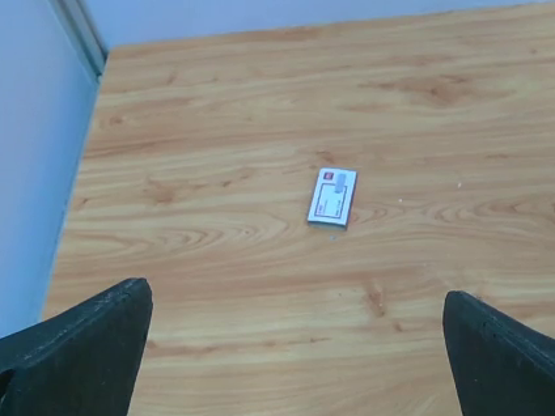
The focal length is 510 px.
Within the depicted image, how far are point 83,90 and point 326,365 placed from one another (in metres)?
0.505

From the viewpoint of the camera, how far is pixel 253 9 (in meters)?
0.706

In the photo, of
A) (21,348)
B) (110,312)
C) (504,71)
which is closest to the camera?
(21,348)

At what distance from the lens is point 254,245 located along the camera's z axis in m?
0.516

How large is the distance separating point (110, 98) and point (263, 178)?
0.835ft

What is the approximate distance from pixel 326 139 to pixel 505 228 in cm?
21.6

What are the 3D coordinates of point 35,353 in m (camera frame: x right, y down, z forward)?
(-0.043, 0.026, 0.091)

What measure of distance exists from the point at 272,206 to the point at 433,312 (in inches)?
7.71

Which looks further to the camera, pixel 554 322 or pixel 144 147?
pixel 144 147

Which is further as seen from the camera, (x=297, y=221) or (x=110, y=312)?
(x=297, y=221)

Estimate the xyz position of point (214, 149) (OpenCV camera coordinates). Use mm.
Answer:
(-73, -67, 600)

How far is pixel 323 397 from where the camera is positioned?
42.0 centimetres

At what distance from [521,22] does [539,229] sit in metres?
0.324

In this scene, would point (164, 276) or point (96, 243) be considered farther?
point (96, 243)

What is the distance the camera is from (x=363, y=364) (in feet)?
1.417

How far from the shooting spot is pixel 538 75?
23.79 inches

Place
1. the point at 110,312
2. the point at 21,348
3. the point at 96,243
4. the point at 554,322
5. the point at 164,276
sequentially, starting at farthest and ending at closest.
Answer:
1. the point at 96,243
2. the point at 164,276
3. the point at 554,322
4. the point at 110,312
5. the point at 21,348

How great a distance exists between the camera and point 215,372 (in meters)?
0.445

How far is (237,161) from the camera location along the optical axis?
58.4 centimetres

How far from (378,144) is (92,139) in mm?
347

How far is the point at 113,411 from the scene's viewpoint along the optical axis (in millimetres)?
122

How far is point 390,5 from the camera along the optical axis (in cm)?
70.0

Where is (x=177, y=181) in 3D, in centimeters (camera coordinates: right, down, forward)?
(-11.2, -2.9, 58.0)
